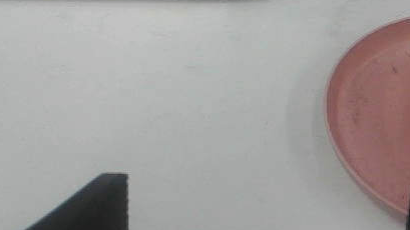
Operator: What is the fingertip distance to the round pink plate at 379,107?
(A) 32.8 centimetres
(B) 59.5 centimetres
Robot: A
